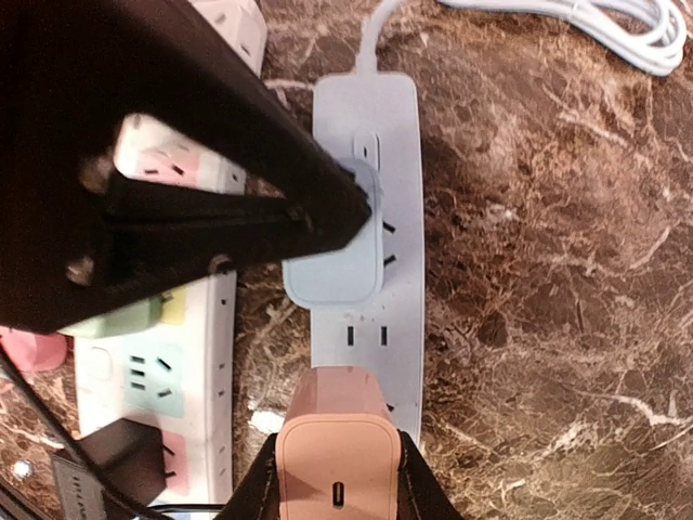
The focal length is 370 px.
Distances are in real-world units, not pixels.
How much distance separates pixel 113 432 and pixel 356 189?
142 millimetres

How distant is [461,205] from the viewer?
0.544ft

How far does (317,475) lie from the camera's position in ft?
0.24

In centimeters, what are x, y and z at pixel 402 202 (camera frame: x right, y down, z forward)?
(2.5, -2.3, 14.0)

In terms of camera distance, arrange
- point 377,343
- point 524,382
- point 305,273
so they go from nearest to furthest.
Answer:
1. point 305,273
2. point 377,343
3. point 524,382

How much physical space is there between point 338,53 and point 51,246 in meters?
0.17

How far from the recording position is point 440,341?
0.16m

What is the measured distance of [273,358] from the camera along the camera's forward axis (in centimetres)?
17.0

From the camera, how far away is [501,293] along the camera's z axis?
0.16 m

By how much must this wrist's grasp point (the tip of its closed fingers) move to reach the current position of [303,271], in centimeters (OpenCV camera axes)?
(-0.9, -4.9, 0.8)

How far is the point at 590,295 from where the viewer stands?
15.8 cm

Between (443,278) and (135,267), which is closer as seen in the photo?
(135,267)

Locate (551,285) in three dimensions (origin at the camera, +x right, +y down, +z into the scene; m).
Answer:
(0.105, 0.012, 0.160)

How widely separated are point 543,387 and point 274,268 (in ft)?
0.48

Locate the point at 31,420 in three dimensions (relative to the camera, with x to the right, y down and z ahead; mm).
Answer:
(-214, 112, 182)

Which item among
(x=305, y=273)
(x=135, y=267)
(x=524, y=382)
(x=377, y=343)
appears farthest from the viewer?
(x=524, y=382)

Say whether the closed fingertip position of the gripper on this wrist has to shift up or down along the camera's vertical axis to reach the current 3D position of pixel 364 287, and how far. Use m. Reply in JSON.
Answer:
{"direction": "up", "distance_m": 0.045}

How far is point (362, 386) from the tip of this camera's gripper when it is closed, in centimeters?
2.0

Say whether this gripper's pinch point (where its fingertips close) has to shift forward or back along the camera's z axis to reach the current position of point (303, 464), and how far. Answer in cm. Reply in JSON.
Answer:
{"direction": "back", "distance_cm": 2.1}

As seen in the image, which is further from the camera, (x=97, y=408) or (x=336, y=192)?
(x=97, y=408)

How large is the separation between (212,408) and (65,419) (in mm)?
132

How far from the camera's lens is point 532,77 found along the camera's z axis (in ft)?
0.54

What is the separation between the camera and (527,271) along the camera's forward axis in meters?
0.16

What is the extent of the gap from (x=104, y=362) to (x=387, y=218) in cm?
14.3

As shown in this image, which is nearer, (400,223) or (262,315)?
(400,223)

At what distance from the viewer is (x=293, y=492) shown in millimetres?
73

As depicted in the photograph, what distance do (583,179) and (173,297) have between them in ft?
0.67
